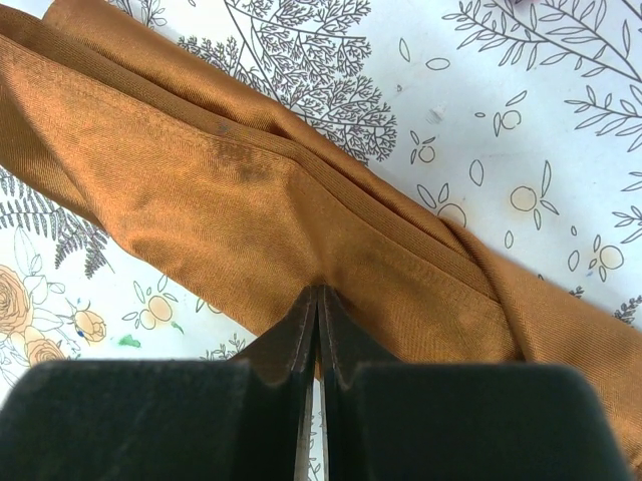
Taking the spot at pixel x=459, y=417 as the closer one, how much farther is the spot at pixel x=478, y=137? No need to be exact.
4 in.

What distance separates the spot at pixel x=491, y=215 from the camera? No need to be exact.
5 in.

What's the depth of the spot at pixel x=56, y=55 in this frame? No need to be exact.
5 in.

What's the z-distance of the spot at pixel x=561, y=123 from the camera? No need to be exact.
5 in.

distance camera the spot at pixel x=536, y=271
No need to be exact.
5 in.

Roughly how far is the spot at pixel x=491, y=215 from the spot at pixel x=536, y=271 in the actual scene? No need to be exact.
1 in.

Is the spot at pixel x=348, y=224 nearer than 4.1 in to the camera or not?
No.

